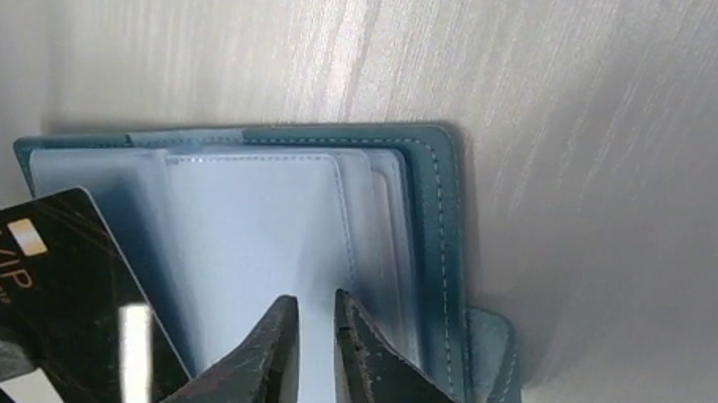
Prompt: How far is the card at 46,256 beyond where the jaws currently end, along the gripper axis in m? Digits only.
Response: 0.03

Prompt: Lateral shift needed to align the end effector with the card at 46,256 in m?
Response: left 0.08

